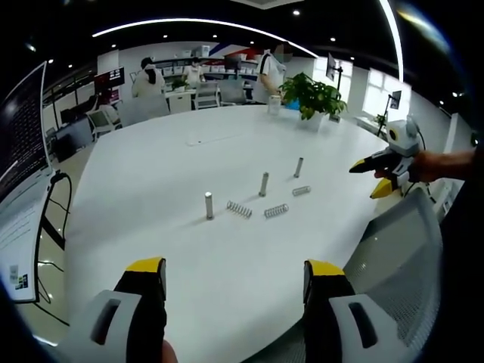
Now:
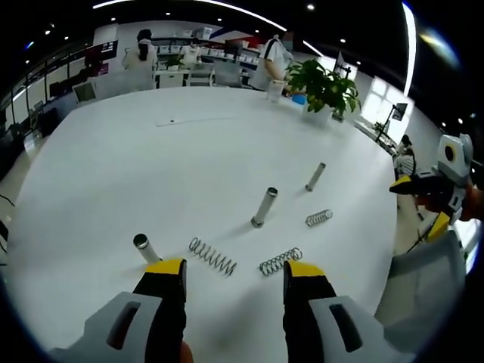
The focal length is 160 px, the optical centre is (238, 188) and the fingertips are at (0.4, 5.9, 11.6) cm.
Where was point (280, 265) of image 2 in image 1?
[275, 212]
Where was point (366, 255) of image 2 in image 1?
[340, 213]
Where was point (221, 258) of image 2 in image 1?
[243, 210]
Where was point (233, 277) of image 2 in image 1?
[249, 220]
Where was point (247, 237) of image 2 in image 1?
[257, 201]
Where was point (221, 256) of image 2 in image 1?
[243, 209]
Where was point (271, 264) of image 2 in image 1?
[270, 210]
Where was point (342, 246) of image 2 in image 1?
[318, 206]
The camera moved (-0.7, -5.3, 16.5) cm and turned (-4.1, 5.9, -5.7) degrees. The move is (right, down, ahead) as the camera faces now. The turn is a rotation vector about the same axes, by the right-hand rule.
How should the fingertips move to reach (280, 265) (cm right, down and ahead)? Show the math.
Match in image 1: (275, 212)
Lens distortion: too large to triangulate
Depth ≈ 16.0 cm
Right of the camera ≈ 4.7 cm
Down from the camera ≈ 8.5 cm
From the fingertips = (right, down, depth) − fingertips = (4.7, 8.5, 16.0) − (0.4, 5.9, 11.6) = (4.3, 2.6, 4.4) cm
Would the fingertips close on that exact spot? no
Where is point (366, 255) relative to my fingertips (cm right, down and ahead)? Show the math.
Match in image 1: (340, 213)
Lens distortion: too large to triangulate
Depth ≈ 18.3 cm
Right of the camera ≈ 21.2 cm
Down from the camera ≈ 11.1 cm
From the fingertips = (right, down, depth) − fingertips = (21.2, 11.1, 18.3) − (0.4, 5.9, 11.6) = (20.8, 5.2, 6.7) cm
Would the fingertips close on that exact spot? no
